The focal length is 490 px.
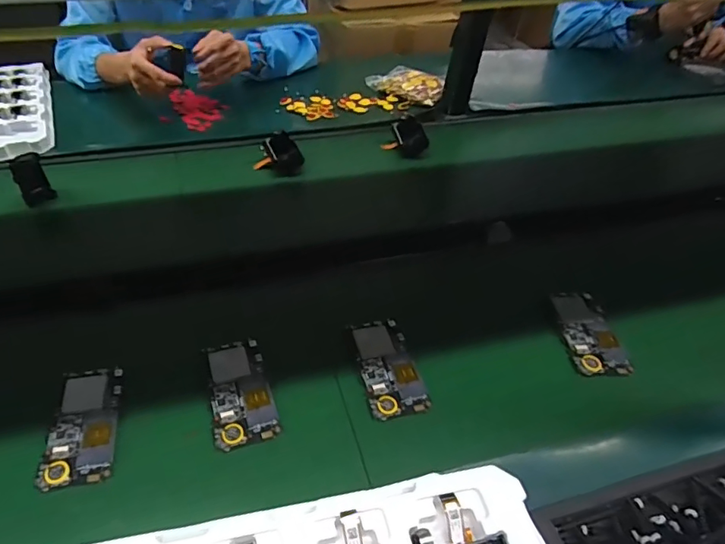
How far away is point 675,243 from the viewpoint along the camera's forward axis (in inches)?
38.79

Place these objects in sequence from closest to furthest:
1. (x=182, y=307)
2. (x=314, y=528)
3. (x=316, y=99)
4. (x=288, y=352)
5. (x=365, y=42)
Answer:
(x=314, y=528), (x=288, y=352), (x=182, y=307), (x=316, y=99), (x=365, y=42)

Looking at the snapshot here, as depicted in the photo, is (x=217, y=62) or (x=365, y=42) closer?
(x=217, y=62)

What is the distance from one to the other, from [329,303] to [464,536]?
0.32 metres

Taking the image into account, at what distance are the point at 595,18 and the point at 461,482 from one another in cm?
138.3

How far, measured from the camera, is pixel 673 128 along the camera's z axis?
4.075 feet

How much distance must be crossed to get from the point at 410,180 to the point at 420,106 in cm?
19.7

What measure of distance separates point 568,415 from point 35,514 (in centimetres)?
52.4

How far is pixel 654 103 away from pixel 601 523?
105.2 cm

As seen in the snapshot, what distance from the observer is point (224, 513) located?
44.7cm

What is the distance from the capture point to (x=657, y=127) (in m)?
1.20

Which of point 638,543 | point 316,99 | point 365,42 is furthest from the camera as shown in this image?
point 365,42

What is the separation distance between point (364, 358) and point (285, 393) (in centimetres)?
9.8

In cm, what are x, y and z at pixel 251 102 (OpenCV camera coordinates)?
(-22.8, -34.7, 98.7)

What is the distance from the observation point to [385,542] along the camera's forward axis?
35.4 cm

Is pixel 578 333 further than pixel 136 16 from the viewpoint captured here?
No

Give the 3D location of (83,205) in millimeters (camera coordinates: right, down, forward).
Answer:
(-427, -102, 712)

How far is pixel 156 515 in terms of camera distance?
428 millimetres

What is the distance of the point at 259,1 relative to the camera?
1.12 metres

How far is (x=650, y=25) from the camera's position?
128.7cm

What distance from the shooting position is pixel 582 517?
441 mm

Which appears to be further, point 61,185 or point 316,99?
point 316,99

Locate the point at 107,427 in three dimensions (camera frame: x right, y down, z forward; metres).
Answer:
(-0.252, 0.153, 0.463)
